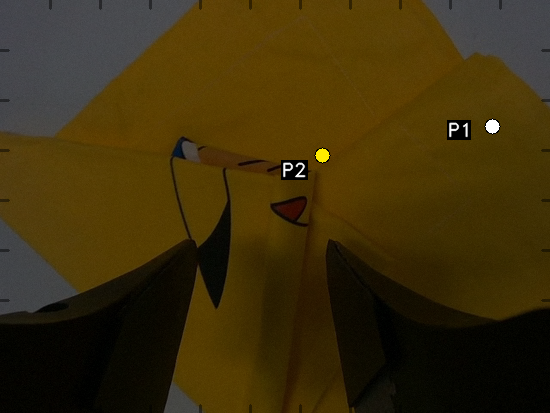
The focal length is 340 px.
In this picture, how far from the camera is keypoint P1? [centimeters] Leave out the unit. 15.7
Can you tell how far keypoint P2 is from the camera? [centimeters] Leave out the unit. 18.3
